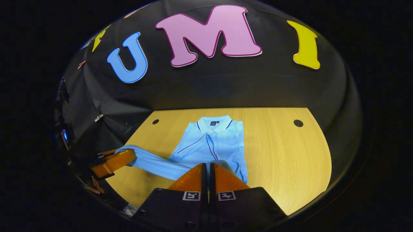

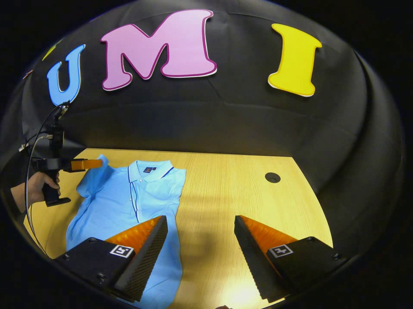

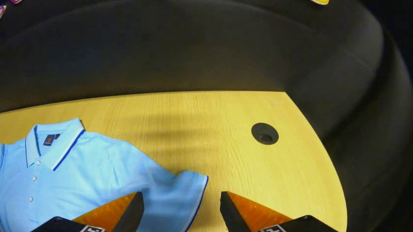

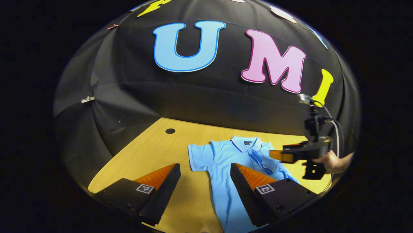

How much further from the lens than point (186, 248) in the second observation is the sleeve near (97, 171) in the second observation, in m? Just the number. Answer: 0.118
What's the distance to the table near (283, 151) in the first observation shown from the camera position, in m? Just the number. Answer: 0.283
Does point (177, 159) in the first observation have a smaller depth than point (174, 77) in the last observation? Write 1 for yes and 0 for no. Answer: 1
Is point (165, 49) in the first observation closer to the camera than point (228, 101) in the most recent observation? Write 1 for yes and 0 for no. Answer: 1
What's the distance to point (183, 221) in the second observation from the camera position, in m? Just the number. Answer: 0.280
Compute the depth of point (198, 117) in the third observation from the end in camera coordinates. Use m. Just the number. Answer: 0.414
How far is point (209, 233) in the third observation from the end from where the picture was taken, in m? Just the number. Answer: 0.251
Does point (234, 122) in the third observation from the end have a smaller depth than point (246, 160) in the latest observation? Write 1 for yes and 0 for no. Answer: 0
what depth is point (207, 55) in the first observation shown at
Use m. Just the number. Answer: 0.319
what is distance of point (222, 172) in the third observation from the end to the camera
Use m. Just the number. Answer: 0.436
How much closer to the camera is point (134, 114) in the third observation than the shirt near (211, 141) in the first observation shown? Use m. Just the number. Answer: 0.139
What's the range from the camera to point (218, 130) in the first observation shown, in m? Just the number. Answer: 0.450
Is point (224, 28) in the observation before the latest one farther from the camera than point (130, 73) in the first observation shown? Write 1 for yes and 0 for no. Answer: 0
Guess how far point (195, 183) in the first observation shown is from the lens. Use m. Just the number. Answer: 0.084
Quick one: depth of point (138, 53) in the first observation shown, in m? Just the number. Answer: 0.304
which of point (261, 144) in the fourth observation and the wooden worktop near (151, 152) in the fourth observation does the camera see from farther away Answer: point (261, 144) in the fourth observation
